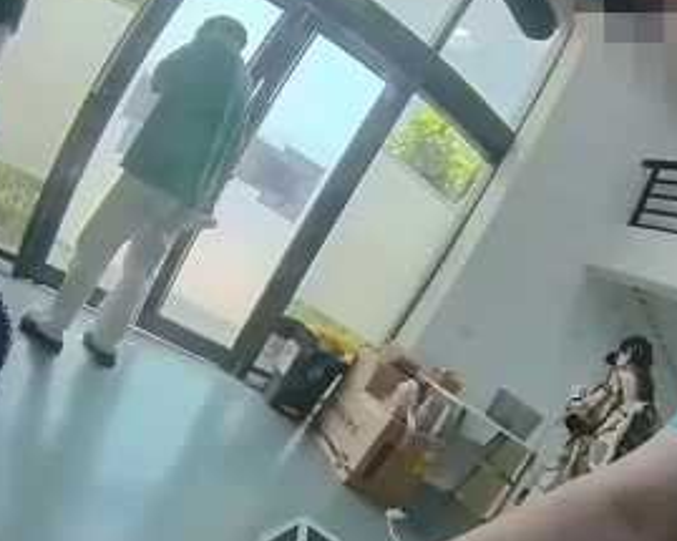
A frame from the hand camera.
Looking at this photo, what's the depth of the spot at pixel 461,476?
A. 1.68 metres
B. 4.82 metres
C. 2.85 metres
C
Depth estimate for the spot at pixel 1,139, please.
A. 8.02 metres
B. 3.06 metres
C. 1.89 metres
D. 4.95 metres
C
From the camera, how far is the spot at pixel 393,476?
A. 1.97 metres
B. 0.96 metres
A
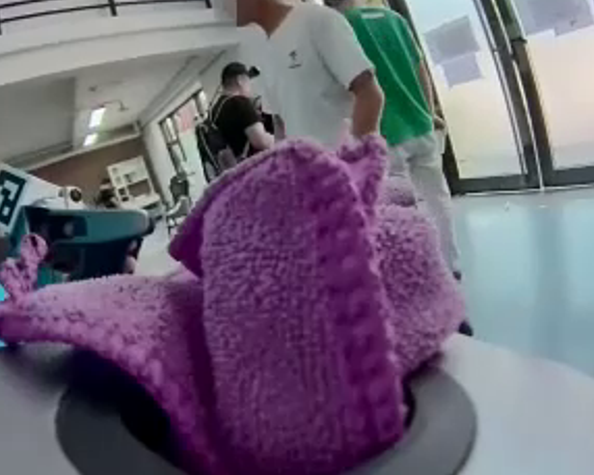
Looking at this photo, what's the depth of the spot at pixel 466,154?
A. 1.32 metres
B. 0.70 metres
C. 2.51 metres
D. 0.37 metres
C
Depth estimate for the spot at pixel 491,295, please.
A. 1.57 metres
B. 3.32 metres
A
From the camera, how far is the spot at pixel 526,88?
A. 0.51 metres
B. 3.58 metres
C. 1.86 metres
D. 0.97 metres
C
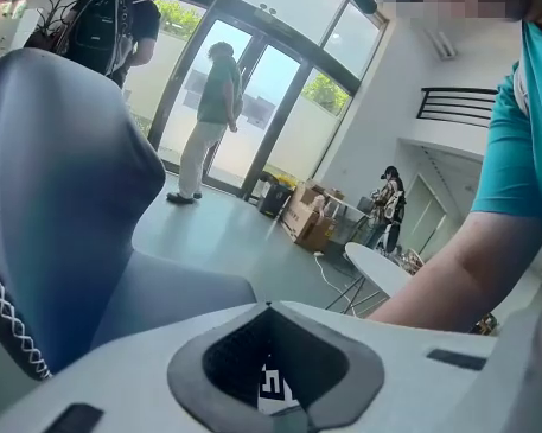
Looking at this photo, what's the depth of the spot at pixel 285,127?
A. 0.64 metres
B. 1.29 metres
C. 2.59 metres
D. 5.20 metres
C
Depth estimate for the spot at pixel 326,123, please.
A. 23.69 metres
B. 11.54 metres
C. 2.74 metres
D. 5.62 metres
C
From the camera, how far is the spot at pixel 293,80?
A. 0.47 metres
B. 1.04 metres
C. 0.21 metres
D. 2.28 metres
D
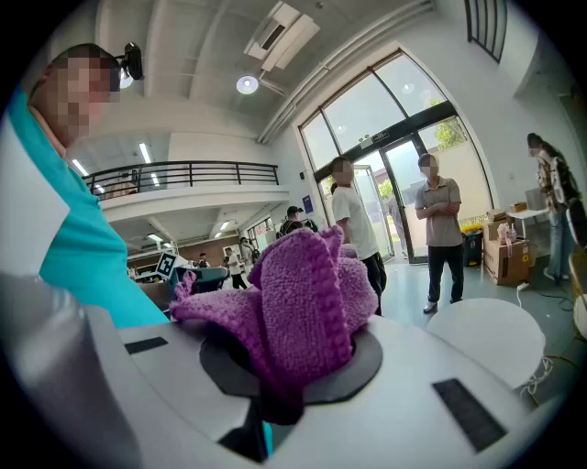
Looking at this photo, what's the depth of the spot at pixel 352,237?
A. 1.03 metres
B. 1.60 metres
A
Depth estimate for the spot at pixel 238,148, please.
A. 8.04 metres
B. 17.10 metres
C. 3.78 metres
C
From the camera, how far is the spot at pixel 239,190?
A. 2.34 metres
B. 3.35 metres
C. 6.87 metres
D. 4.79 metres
B
